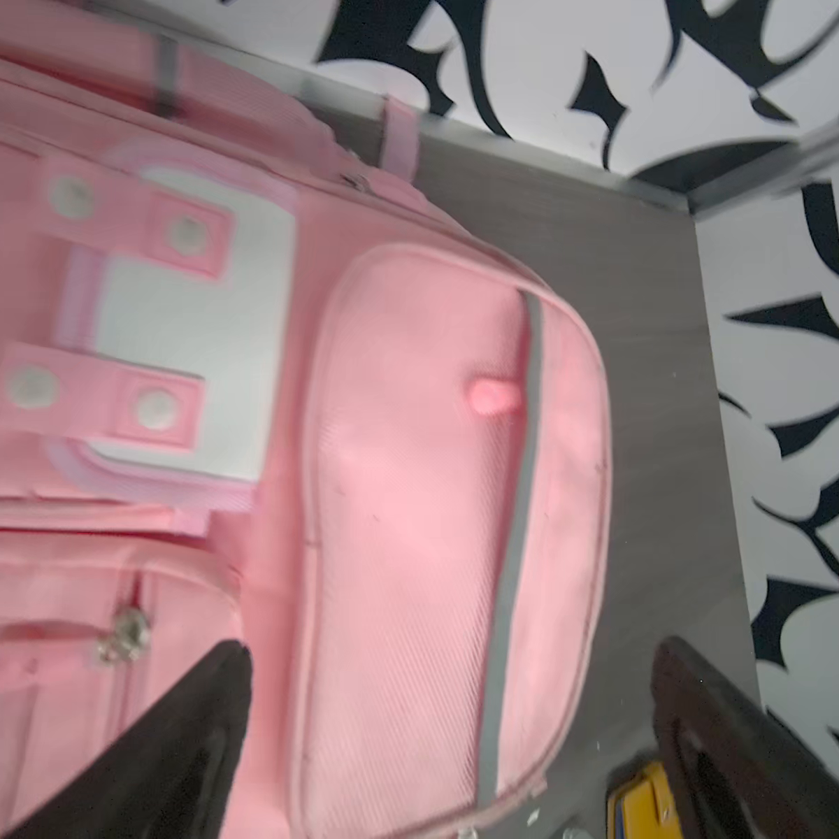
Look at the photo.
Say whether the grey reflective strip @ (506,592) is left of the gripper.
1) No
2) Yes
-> 1) No
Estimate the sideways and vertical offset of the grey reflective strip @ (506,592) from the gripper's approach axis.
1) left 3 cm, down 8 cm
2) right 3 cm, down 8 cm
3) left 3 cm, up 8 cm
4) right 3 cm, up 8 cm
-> 2) right 3 cm, down 8 cm
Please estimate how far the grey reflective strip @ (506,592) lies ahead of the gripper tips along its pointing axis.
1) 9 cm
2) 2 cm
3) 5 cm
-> 1) 9 cm
